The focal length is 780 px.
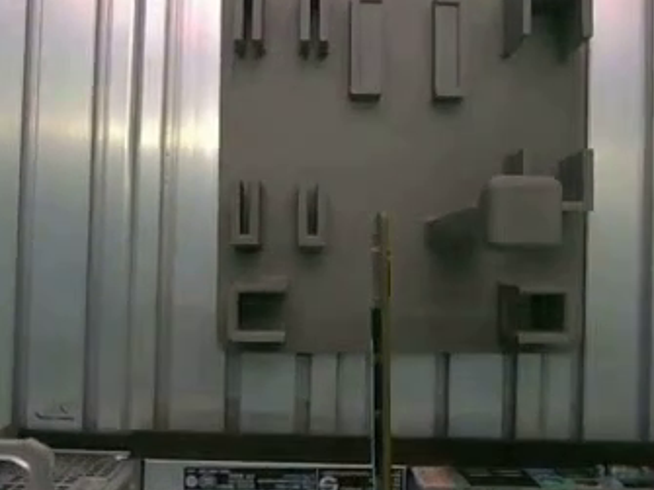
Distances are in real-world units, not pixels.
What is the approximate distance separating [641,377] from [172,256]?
27.9cm

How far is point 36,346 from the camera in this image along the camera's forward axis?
0.433 meters

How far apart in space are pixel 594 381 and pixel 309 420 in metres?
0.166

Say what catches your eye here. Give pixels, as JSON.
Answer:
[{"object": "ram", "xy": [379, 362]}]

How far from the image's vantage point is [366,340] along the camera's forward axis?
1.429 ft

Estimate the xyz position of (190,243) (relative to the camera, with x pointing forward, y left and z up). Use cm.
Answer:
(43.9, 7.7, 0.1)

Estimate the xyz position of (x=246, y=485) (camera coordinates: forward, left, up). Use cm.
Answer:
(41.7, 4.3, -13.0)

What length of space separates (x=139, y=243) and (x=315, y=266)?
0.328ft

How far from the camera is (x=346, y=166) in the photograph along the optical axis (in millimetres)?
437

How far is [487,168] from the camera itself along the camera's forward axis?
1.445 feet

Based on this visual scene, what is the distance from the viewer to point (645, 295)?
0.449m

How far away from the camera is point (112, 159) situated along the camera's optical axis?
439mm

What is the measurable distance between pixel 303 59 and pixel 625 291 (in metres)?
0.229

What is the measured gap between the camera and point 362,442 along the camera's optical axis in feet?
1.387

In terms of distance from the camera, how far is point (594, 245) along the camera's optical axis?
0.449 meters
